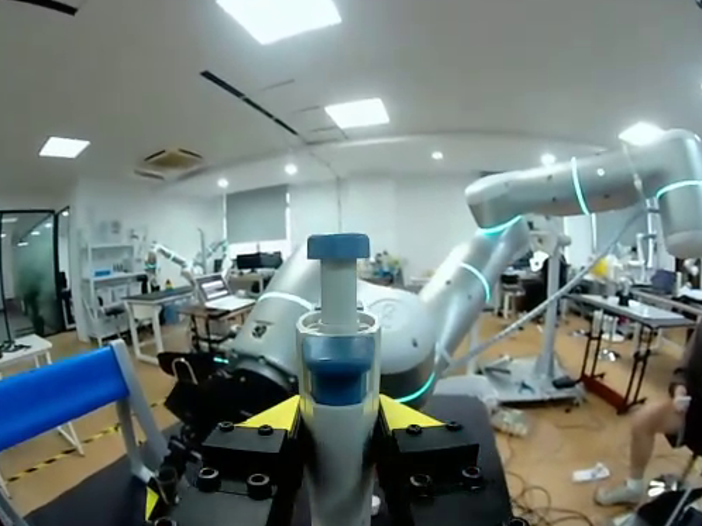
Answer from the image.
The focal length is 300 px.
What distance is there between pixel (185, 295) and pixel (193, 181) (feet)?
Approximately 8ft.
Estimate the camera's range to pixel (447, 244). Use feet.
Approximately 17ft.
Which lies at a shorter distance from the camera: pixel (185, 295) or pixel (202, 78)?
Pixel (202, 78).
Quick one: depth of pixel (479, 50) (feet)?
Approximately 6ft.
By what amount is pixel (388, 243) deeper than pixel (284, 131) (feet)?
Approximately 6ft.
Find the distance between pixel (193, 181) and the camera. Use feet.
Approximately 15ft.
